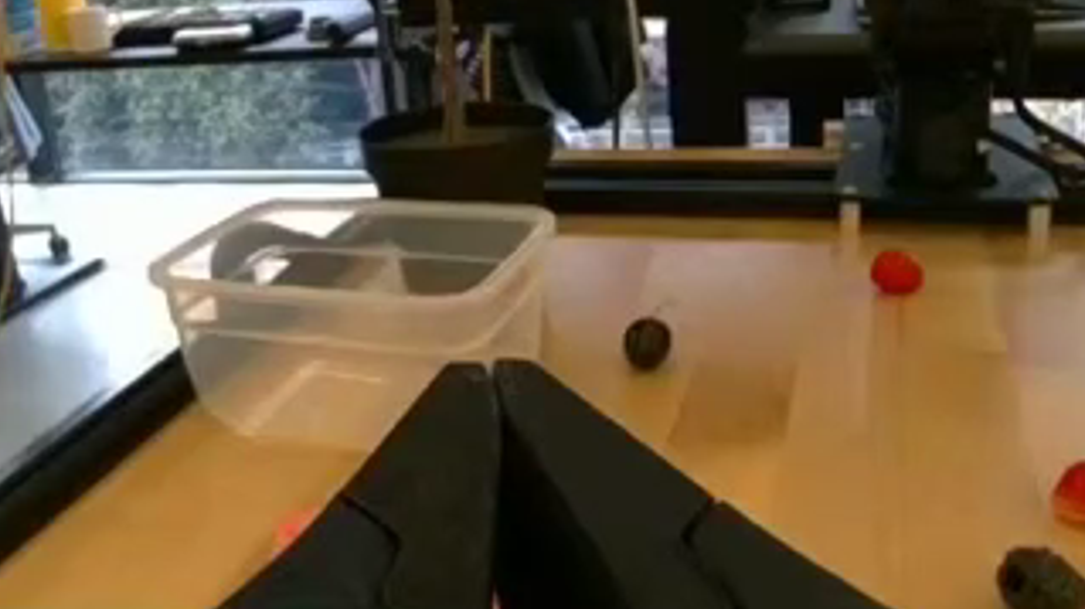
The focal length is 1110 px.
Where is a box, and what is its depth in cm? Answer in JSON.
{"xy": [338, 294], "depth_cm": 45.3}
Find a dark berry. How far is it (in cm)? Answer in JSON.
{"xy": [1042, 586], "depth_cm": 35.1}
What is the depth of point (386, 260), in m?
0.562
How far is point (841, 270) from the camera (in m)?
0.648
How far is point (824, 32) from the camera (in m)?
0.971
